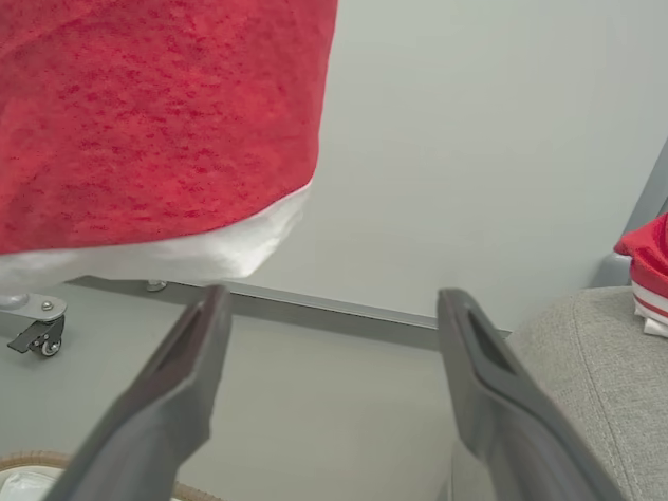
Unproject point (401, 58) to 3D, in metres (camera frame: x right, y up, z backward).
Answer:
(0.077, 0.219, -0.598)

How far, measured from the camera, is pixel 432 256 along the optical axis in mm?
725

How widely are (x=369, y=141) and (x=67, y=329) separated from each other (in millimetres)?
540

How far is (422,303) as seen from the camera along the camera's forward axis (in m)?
0.767

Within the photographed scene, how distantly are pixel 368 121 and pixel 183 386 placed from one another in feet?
1.939

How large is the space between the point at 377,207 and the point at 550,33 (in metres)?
0.281

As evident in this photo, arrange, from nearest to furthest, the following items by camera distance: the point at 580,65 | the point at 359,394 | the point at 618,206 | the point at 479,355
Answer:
the point at 479,355
the point at 580,65
the point at 618,206
the point at 359,394

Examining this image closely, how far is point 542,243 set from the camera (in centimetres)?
69.1

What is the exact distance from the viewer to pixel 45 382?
0.691 m

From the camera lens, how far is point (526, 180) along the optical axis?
651mm

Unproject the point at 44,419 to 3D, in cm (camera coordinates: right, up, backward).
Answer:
(-37.0, -21.7, -64.1)

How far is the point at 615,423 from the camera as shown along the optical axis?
30.9cm

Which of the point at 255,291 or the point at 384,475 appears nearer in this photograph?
the point at 384,475

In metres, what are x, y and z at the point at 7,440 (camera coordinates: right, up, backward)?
(-0.400, -0.233, -0.609)

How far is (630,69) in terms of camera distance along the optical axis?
0.573 m

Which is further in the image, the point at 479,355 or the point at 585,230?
the point at 585,230

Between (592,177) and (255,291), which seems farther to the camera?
(255,291)

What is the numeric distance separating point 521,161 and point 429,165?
0.360 ft

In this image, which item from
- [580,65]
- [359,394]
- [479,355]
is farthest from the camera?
[359,394]

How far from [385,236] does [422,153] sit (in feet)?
0.419

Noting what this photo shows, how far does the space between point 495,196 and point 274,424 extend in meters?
0.411

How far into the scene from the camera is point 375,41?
0.592 meters

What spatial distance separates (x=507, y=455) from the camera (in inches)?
2.90
